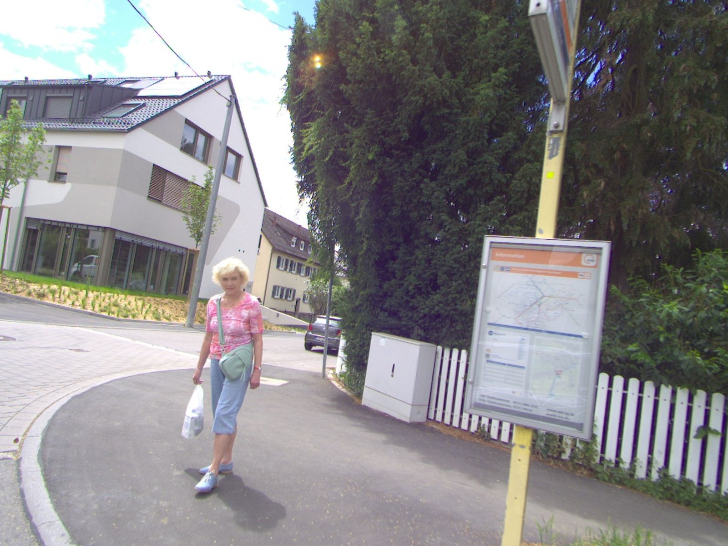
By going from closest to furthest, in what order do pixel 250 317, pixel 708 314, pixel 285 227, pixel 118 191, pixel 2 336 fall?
pixel 250 317
pixel 708 314
pixel 2 336
pixel 118 191
pixel 285 227

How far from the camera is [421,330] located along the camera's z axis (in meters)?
6.74

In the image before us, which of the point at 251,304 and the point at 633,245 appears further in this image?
the point at 633,245

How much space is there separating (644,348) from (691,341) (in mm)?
1106

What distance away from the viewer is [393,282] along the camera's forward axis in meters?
7.26

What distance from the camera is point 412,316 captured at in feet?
22.6

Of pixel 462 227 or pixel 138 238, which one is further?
pixel 138 238

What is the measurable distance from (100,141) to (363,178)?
19016mm

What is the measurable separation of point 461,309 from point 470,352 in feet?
1.86

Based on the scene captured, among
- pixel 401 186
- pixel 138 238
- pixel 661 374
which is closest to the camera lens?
pixel 661 374

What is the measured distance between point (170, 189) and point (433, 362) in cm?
2100

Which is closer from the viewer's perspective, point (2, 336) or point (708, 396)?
point (708, 396)

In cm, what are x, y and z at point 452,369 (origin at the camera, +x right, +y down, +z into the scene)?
(138, 146, 707)

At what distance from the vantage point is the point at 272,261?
45329 millimetres

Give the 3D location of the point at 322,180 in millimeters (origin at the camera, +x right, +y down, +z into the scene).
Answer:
(-650, -1381, 7012)

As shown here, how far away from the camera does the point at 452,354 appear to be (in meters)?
6.37

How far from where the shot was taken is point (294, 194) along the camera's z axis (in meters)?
8.37

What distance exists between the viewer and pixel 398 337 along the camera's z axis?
7440 millimetres

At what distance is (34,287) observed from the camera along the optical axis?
15125mm

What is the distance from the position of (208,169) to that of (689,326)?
82.6 ft

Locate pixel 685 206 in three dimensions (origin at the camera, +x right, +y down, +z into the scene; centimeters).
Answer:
(515, -102, 745)

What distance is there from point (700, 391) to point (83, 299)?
655 inches

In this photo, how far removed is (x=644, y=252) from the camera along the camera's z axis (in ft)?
22.5
